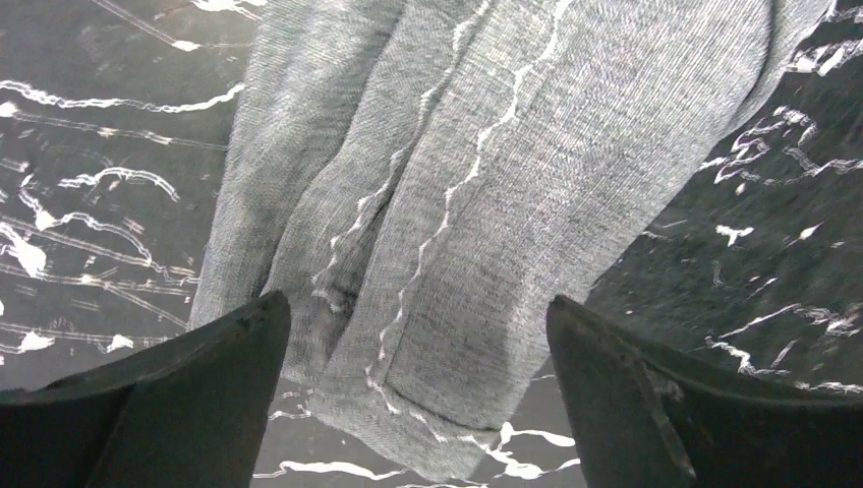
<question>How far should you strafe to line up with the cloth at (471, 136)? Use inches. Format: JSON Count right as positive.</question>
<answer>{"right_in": 0.7}</answer>
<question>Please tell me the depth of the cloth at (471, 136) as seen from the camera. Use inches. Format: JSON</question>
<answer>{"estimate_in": 5.8}</answer>
